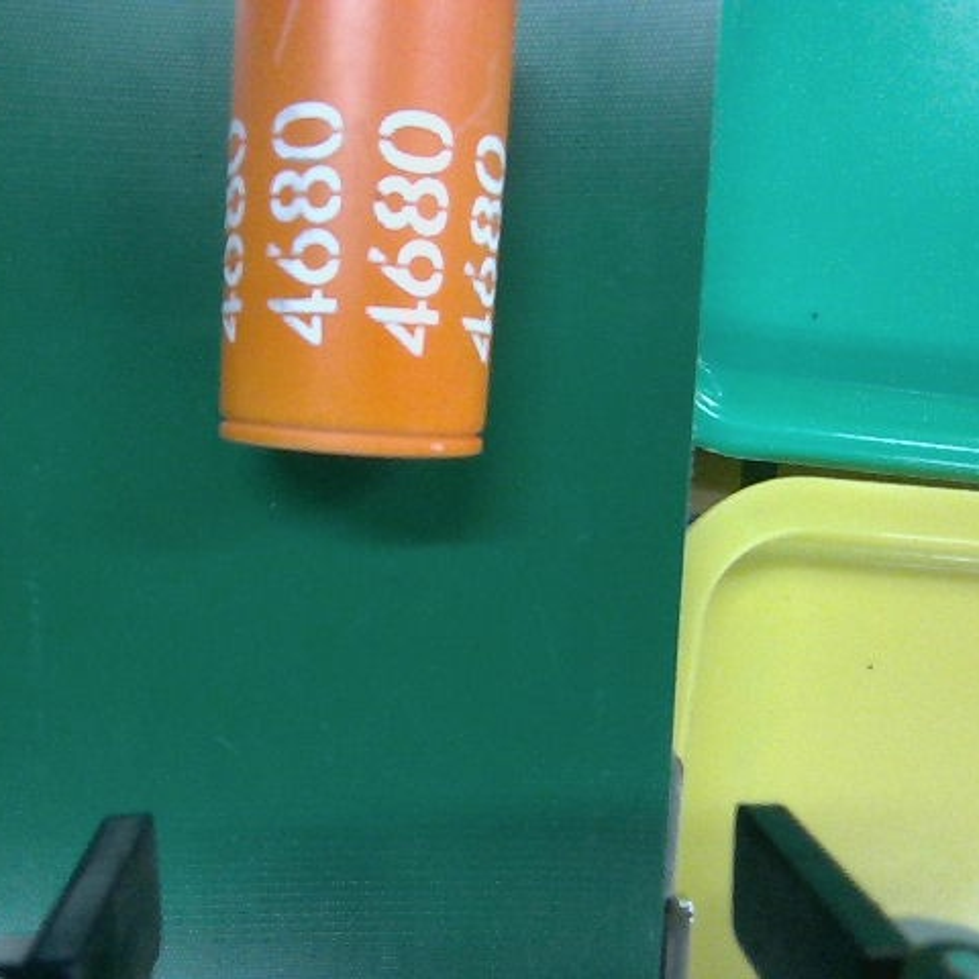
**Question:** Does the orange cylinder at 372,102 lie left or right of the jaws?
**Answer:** left

